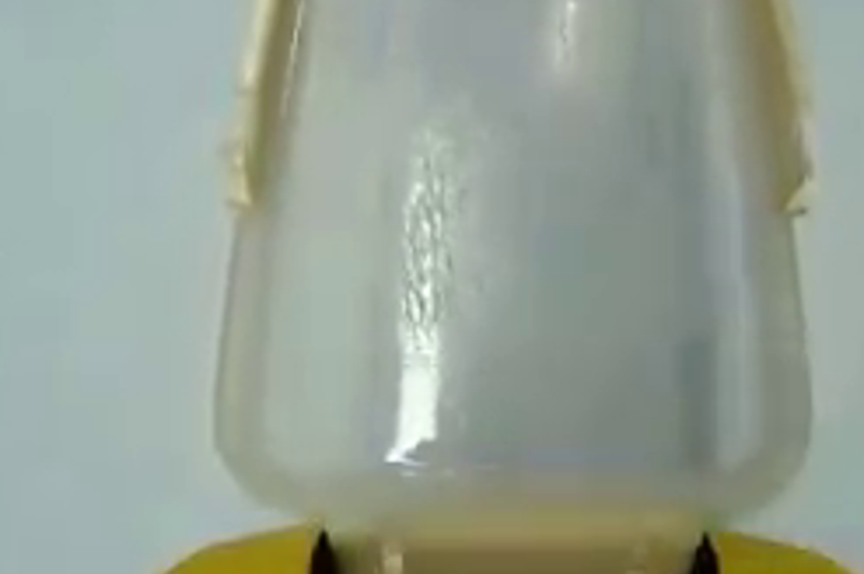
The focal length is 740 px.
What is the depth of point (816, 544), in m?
0.21
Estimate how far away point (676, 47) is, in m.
0.16
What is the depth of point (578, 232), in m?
0.14
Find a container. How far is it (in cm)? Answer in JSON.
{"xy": [515, 351], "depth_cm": 13.7}
